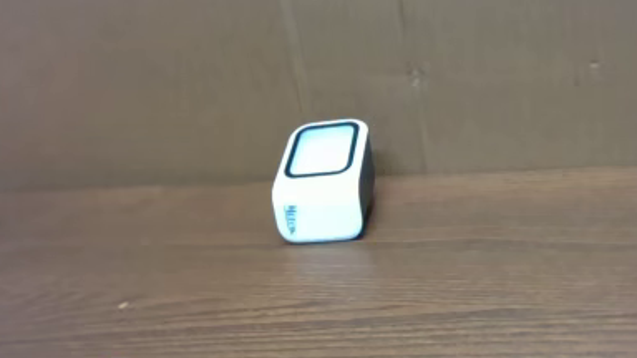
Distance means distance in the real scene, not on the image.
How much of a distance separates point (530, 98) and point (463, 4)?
12.5 centimetres

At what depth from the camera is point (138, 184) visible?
0.850m

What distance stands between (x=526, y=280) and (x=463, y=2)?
0.308m

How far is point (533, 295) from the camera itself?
1.293 ft

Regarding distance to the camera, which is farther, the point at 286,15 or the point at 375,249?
the point at 286,15

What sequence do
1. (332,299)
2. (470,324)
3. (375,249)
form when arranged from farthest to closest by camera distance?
(375,249), (332,299), (470,324)

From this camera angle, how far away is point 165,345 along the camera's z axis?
0.449m

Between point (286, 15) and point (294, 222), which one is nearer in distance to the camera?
point (294, 222)

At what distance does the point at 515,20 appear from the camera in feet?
1.786

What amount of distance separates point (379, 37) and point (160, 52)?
0.302m

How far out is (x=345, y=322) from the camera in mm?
421

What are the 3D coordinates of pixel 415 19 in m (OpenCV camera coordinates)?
(0.108, -0.176, 0.587)

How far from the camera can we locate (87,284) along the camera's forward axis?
58.1cm

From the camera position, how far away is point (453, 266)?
456 millimetres

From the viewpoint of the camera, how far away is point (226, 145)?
76.2 centimetres

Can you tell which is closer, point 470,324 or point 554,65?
point 470,324

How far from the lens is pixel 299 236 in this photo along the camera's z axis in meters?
0.552

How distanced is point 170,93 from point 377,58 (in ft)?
0.988

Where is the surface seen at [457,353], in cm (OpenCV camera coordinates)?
(9.6, 12.0, 35.7)

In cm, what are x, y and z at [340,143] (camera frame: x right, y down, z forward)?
(2.6, -3.8, 57.3)

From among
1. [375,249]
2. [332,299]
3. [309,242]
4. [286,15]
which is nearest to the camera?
[332,299]

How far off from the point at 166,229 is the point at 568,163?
476 millimetres

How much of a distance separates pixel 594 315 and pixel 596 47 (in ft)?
0.986
